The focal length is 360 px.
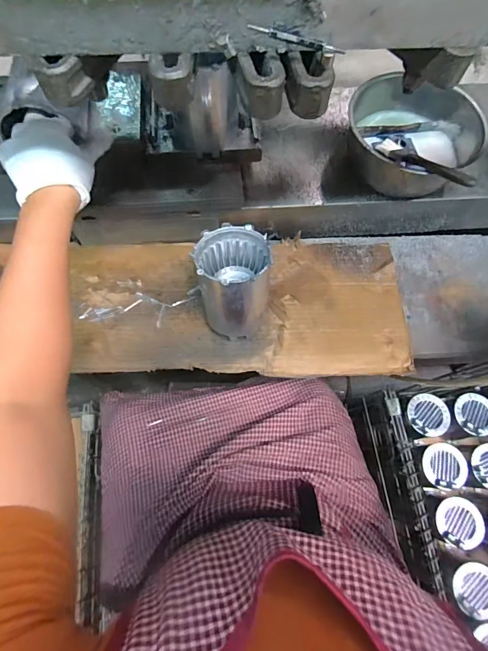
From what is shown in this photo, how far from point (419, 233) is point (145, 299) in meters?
0.468

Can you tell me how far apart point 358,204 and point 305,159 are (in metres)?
0.114

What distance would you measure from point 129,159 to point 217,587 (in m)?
0.478

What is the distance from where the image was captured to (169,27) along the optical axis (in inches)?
9.68

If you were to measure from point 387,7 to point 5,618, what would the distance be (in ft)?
1.414

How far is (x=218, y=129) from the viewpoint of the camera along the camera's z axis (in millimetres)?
471

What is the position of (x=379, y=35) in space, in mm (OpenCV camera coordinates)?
(97, -208, 261)

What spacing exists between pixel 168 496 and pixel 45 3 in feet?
1.820

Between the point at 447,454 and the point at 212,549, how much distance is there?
0.609 meters

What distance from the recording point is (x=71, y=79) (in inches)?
10.41

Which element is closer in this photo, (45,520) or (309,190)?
(45,520)

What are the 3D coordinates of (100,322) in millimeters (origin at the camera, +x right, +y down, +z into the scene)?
(-203, -5, 514)

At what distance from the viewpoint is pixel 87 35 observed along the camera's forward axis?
246 millimetres

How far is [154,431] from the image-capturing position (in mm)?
653

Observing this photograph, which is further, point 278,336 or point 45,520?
point 278,336

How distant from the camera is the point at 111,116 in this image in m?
0.463

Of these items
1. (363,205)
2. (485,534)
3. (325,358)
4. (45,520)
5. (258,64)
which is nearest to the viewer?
(45,520)

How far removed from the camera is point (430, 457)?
71.6cm

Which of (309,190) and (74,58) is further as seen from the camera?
(309,190)

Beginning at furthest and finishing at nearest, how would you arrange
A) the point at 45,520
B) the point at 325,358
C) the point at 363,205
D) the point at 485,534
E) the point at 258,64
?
the point at 485,534 → the point at 363,205 → the point at 325,358 → the point at 258,64 → the point at 45,520

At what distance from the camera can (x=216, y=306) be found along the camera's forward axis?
0.466 meters

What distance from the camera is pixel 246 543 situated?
12.10 inches

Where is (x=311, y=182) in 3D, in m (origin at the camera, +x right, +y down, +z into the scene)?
(0.103, -0.219, 0.557)
